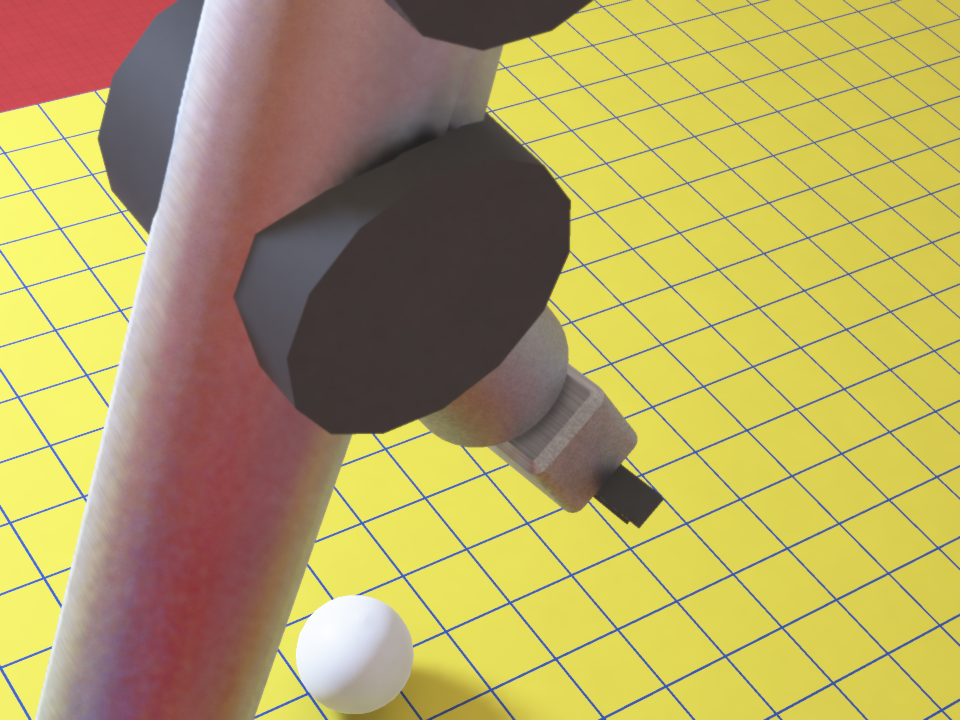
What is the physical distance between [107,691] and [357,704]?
1.437 ft

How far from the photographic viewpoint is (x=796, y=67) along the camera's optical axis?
5.670 ft

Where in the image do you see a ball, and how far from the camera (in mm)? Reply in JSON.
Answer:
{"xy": [354, 654], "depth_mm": 1046}

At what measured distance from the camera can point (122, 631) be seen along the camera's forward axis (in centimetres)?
61.4

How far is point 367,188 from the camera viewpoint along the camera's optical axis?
49.9cm

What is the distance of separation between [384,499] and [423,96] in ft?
2.478

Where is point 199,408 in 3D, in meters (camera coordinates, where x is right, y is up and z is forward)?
(-0.088, -0.015, 0.551)

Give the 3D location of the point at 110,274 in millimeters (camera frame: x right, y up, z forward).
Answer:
(-283, 65, 1349)

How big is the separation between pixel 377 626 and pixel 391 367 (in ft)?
1.756

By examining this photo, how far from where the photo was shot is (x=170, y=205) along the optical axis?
0.532m

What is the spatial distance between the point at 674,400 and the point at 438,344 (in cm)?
81.3

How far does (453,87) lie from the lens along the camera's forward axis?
501mm

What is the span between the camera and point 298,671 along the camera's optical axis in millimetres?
1080

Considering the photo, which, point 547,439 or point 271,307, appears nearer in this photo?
point 271,307

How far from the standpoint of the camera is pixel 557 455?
0.669 meters

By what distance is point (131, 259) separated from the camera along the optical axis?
1.365 m

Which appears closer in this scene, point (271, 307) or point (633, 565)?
point (271, 307)

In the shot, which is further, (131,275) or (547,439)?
(131,275)
